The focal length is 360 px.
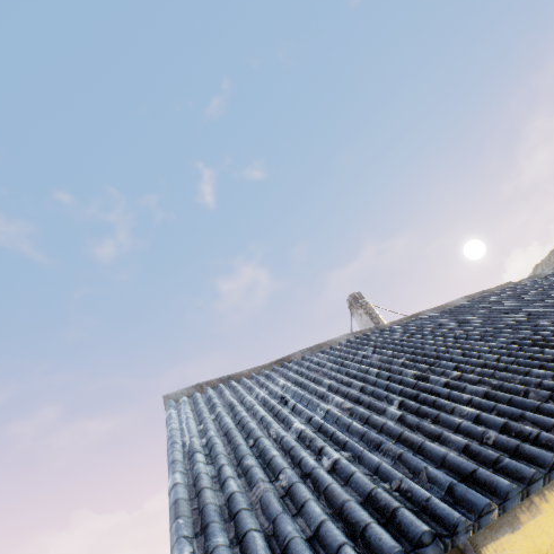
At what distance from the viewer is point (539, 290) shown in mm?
6585

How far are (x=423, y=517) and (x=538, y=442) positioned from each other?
97 cm

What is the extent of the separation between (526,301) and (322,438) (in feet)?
16.3

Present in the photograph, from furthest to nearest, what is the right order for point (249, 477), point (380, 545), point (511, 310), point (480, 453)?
point (511, 310) → point (249, 477) → point (480, 453) → point (380, 545)

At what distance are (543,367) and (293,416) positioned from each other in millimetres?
2494

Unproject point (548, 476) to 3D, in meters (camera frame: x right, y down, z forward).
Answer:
(1.57, 1.15, 1.92)

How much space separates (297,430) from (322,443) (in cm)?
49

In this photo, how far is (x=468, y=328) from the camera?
17.0 ft

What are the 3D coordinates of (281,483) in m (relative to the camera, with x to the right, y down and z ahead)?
(0.04, 1.47, 2.54)

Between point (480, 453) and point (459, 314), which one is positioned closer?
point (480, 453)

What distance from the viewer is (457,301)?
24.5 feet

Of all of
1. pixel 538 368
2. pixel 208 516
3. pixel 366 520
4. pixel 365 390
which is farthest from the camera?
pixel 365 390

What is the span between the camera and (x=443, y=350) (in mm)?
4445

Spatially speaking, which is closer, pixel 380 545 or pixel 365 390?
pixel 380 545

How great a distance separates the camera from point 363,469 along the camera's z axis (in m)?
2.46

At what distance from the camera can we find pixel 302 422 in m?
3.58

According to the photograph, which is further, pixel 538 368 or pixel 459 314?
pixel 459 314

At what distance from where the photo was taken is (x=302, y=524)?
2.08m

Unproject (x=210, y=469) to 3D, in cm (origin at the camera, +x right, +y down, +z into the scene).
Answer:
(-55, 166, 312)

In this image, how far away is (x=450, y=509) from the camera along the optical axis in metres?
1.78

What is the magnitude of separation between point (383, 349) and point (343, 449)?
2844mm

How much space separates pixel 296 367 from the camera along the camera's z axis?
220 inches

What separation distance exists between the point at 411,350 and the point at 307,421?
2039 mm
